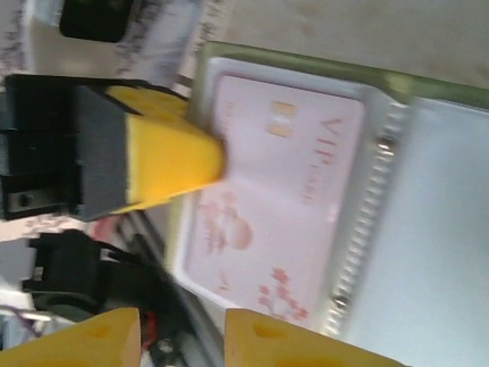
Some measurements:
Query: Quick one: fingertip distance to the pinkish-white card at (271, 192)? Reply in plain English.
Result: Straight-line range from the fingertips to the pinkish-white card at (271, 192): 7.7 centimetres.
